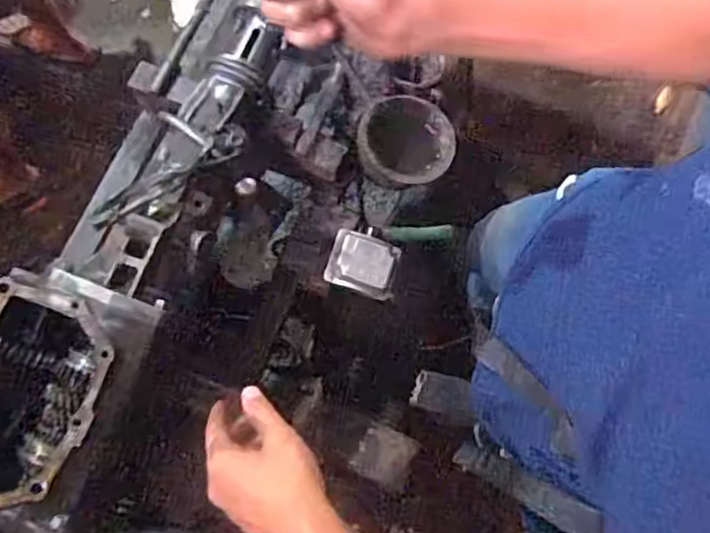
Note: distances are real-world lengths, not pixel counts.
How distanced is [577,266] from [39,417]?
1.780ft

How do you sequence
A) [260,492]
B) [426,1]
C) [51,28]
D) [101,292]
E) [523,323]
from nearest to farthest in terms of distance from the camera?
[426,1]
[260,492]
[523,323]
[101,292]
[51,28]

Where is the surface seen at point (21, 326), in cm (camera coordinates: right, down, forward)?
(-33.3, 5.7, 62.5)

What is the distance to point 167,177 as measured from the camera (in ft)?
2.161

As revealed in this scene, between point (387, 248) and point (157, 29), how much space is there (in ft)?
3.762

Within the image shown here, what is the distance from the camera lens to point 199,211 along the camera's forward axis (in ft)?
2.231

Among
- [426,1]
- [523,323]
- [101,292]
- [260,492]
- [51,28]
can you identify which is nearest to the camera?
[426,1]

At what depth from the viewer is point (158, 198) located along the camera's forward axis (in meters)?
0.653

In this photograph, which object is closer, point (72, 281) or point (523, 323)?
point (523, 323)

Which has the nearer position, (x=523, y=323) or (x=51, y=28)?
(x=523, y=323)

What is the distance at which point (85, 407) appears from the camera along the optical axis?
592 millimetres

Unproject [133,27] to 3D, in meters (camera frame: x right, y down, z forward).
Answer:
(-0.577, -0.624, 1.553)

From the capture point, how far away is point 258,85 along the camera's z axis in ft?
2.356

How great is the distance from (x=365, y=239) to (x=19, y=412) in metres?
0.421

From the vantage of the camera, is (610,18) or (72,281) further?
(72,281)

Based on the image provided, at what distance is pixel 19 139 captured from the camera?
4.940 feet

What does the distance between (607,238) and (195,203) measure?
0.422m

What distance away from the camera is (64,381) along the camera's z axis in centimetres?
64.9

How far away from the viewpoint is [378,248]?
779 mm

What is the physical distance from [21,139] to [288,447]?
4.569ft

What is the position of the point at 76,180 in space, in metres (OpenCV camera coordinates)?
(-0.722, -0.226, 1.588)

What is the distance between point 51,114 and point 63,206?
236 millimetres

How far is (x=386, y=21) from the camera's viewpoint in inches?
13.64
